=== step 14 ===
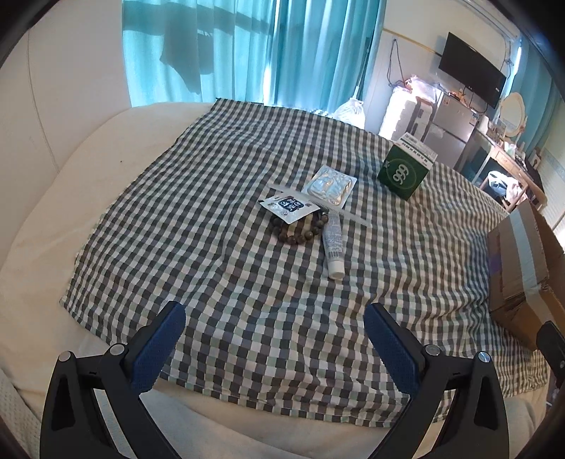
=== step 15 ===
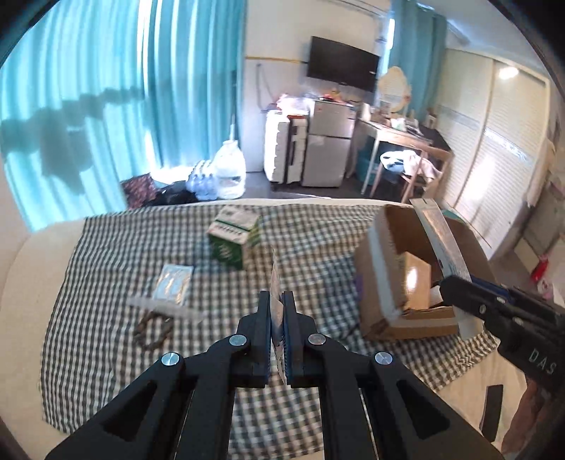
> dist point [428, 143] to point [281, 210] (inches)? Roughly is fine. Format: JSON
{"answer_in": 79}
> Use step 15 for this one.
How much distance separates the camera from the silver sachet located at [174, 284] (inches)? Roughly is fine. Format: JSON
{"answer_in": 16}
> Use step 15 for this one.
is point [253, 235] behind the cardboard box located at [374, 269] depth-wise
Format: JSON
{"answer": true}
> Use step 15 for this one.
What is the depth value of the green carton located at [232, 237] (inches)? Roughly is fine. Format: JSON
{"answer_in": 15}
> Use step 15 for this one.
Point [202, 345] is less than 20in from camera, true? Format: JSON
{"answer": true}
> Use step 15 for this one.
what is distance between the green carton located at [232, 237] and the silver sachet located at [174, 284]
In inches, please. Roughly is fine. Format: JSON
{"answer_in": 6}
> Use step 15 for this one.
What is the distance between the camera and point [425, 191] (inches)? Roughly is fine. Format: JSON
{"answer_in": 59}
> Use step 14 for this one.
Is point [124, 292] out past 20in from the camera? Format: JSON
{"answer": false}
